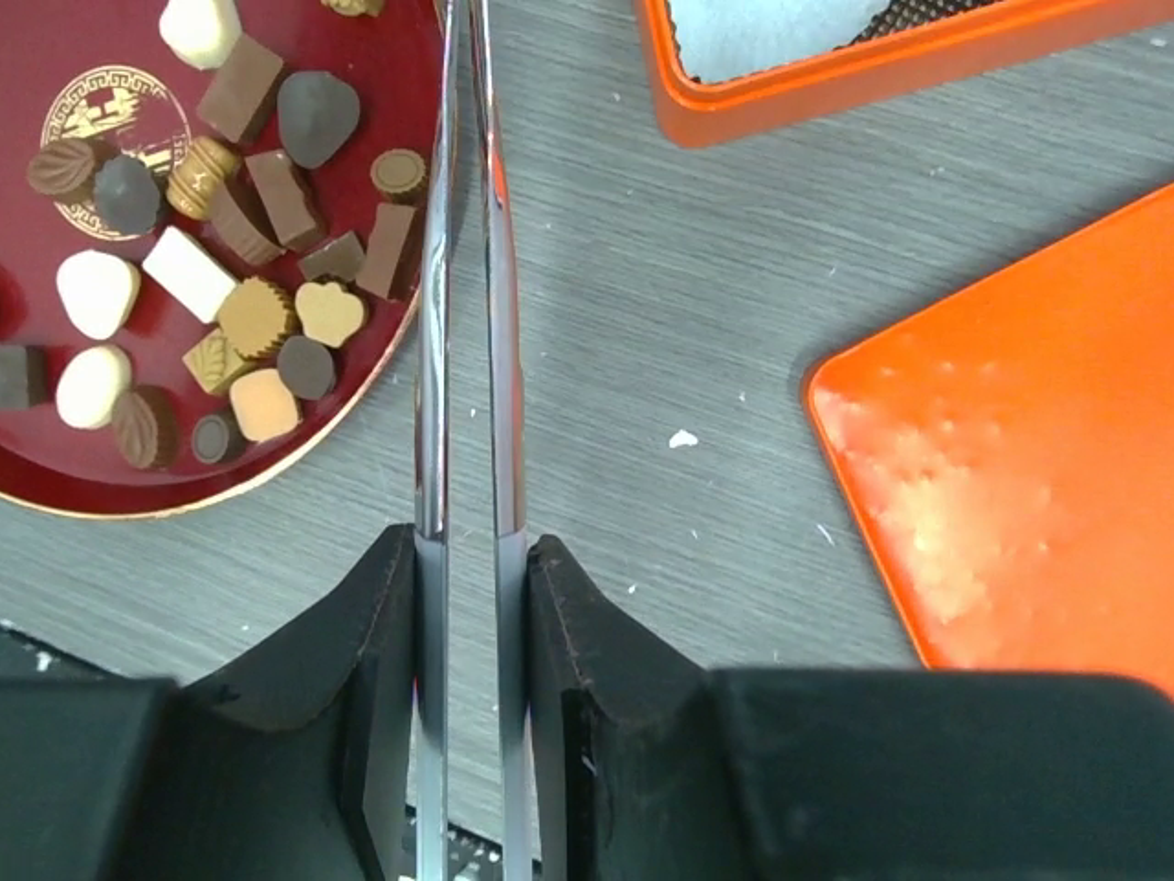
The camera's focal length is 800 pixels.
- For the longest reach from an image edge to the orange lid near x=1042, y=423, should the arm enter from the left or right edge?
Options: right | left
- left
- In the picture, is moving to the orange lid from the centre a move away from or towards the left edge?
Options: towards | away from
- away from
